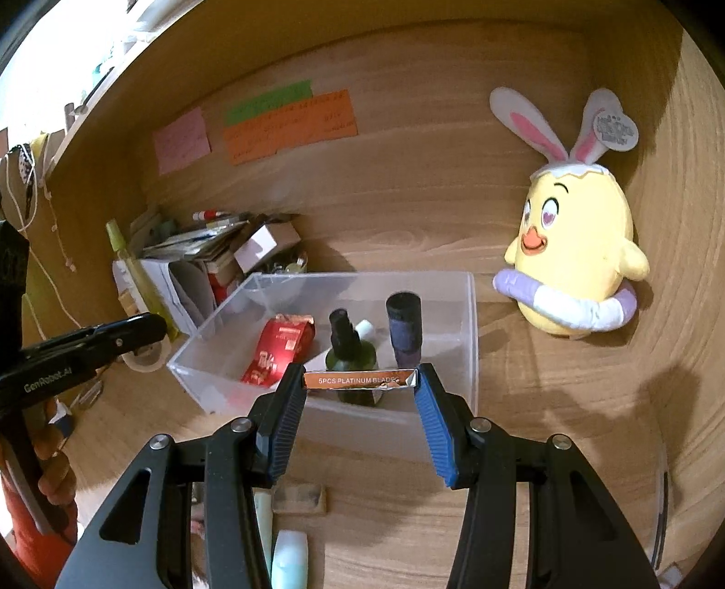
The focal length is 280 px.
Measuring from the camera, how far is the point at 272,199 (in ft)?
1.303

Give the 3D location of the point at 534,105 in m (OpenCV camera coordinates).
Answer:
(0.205, -0.226, 0.234)

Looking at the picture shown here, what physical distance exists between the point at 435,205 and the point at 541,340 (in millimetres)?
211

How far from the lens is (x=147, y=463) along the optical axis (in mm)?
50

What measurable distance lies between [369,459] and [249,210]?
390 millimetres

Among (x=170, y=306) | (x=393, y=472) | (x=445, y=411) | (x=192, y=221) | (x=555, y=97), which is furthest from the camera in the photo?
(x=192, y=221)

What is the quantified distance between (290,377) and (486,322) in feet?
0.862

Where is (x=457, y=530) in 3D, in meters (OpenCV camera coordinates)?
(0.065, 0.159, 0.134)

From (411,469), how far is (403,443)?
0.113 ft

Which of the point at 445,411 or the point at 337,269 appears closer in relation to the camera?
the point at 445,411

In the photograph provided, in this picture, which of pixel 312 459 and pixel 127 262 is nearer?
pixel 312 459

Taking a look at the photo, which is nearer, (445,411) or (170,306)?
(445,411)

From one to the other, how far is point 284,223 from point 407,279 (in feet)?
0.710

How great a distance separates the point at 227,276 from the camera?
38.0cm

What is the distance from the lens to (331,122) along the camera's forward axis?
316 mm

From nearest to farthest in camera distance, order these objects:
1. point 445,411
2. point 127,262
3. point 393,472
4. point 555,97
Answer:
1. point 445,411
2. point 393,472
3. point 555,97
4. point 127,262

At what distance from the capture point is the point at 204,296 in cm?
36.3

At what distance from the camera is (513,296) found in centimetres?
23.9

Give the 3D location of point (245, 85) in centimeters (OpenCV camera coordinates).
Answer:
(-16.4, -30.1, 29.8)

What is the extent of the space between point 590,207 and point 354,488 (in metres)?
0.299

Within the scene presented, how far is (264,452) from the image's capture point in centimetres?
6.6

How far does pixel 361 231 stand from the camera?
1.297 ft

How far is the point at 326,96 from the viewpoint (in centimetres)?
29.6
